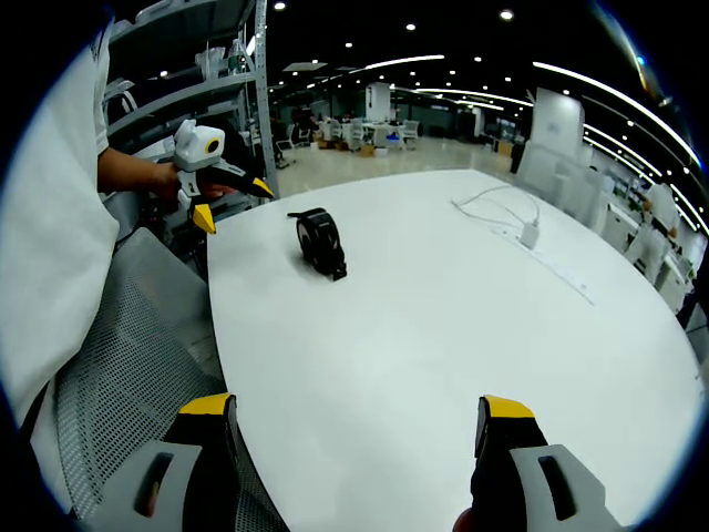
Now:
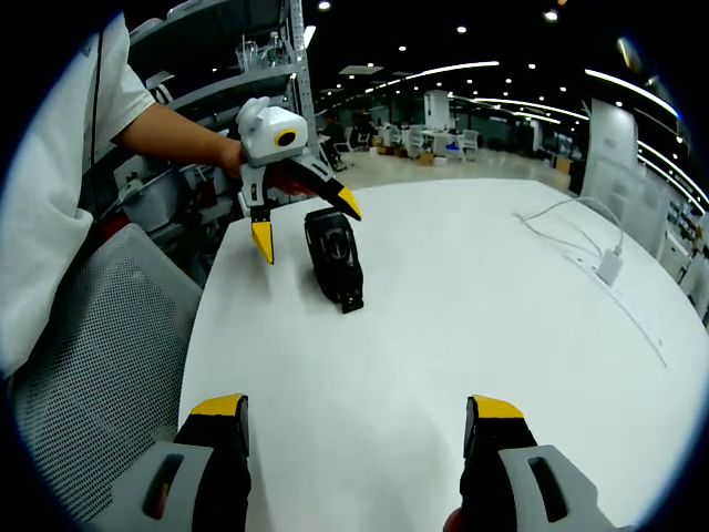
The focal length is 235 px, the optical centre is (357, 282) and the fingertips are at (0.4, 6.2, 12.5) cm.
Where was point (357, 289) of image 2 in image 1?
[342, 263]
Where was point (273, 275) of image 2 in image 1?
[268, 262]
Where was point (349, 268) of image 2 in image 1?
[334, 250]
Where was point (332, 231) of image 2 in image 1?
[323, 224]
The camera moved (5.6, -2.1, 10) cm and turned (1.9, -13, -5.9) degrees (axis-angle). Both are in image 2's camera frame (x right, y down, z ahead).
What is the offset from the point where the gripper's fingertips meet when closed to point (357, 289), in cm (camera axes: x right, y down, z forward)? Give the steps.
In image 1: (342, 263)
Lens distortion: small
Corrected for the turn = (342, 263) rotated by (-1.9, 13, 5.9) degrees = (397, 272)
Parallax in x = 397 - 357 = 40 px
Pixels from centre = 397 - 357 = 40 px
Depth = (focal length × move right - pixels from centre × move ahead) / parallax = (235 × 5.6 - 40 × 10) / 40 = (1316 - 400) / 40 = 916 / 40 = 22.9 cm
Right of the camera = (x - centre x) × depth / focal length = (357 - 357) × 22.9 / 235 = 0.0 cm
Down from the camera = (y - centre y) × depth / focal length = (289 - 282) × 22.9 / 235 = 0.7 cm
Offset = (right, down, depth) - fingertips = (0.0, 0.7, 22.9) - (0.4, 6.2, 12.5) = (-0.4, -5.5, 10.4) cm
Between the fingers? no
